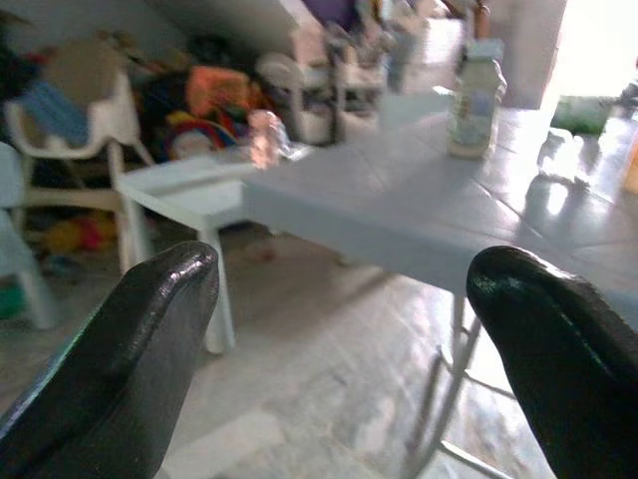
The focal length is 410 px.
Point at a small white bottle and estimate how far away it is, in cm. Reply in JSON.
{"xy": [481, 87], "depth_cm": 47.8}
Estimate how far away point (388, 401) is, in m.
1.00
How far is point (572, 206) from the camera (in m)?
0.39
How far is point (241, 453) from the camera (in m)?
0.89
